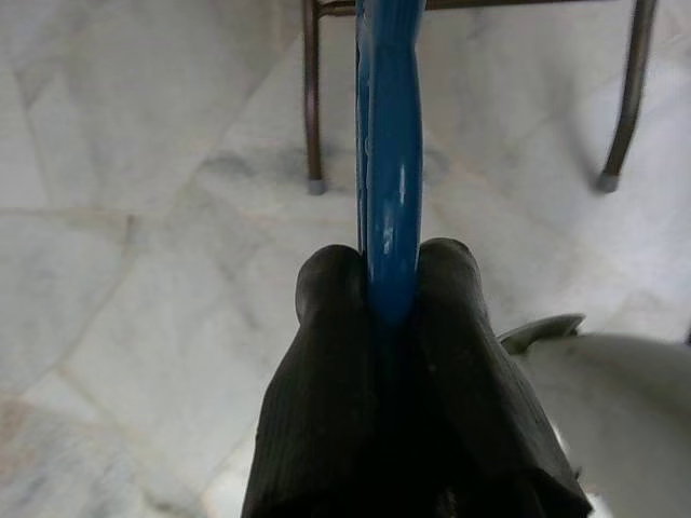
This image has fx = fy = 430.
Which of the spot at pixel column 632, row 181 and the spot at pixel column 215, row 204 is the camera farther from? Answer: The spot at pixel column 215, row 204.
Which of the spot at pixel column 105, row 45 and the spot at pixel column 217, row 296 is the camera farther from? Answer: The spot at pixel column 105, row 45.
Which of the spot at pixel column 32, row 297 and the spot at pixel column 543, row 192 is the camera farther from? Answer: The spot at pixel column 32, row 297.
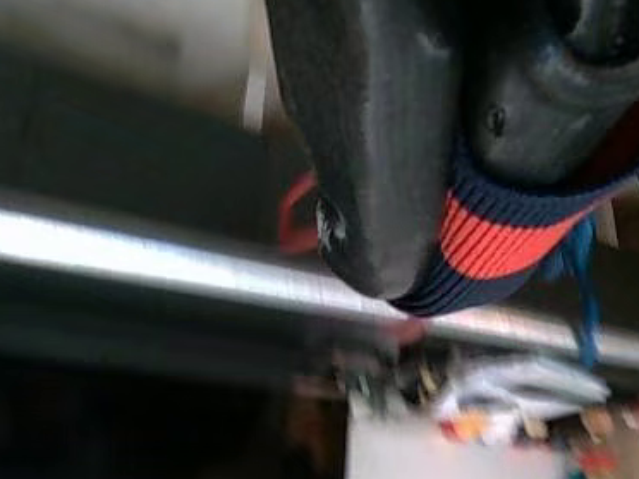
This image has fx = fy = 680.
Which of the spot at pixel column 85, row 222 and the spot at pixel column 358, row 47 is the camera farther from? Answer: The spot at pixel column 85, row 222.
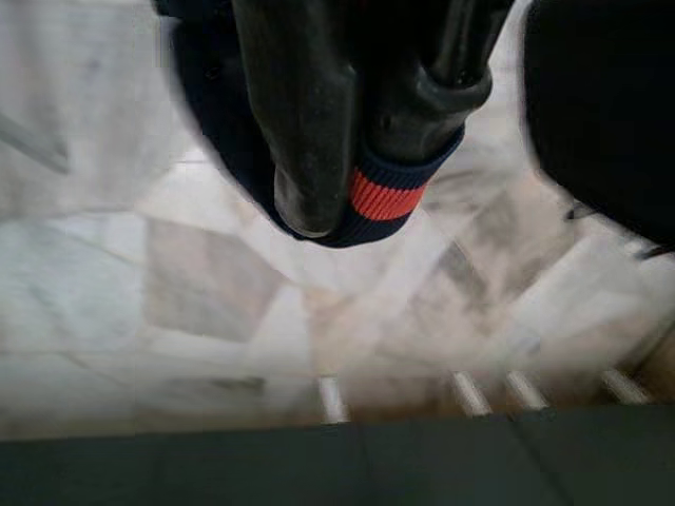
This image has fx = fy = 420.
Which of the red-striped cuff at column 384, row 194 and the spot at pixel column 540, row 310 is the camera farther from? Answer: The spot at pixel column 540, row 310.
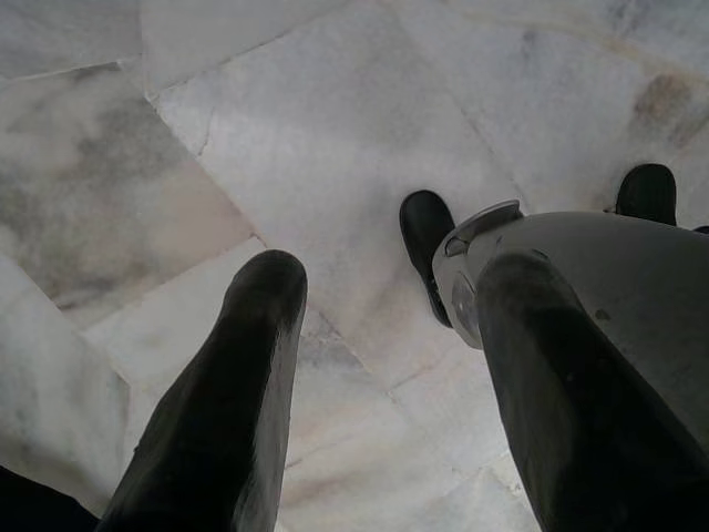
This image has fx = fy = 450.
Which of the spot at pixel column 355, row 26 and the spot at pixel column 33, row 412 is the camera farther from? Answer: The spot at pixel column 33, row 412.
